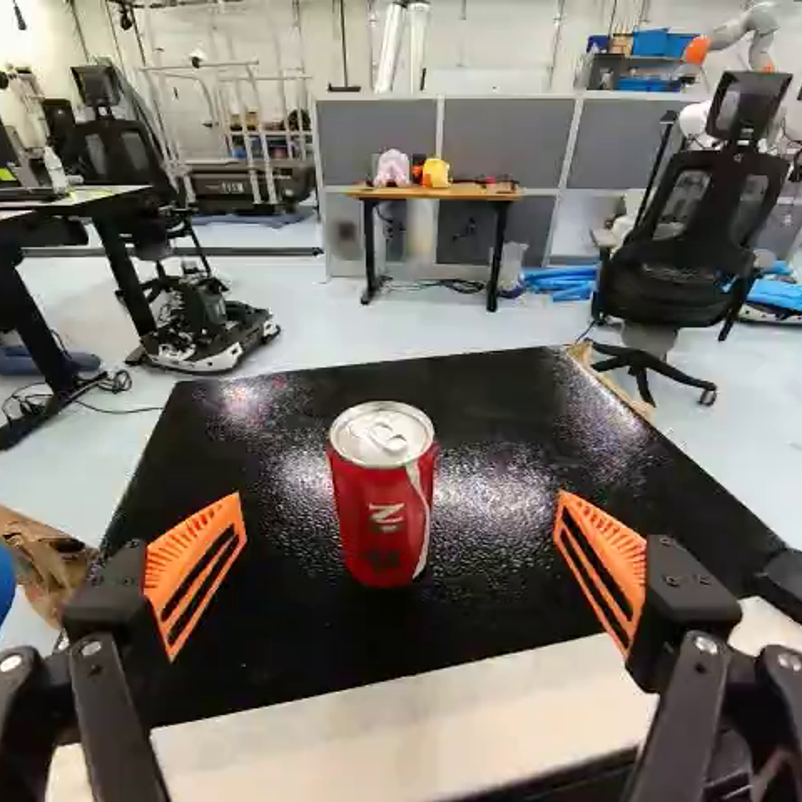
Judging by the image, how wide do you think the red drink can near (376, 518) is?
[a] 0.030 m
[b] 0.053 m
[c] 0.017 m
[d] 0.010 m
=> b
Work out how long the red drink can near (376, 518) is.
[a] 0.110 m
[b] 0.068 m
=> a
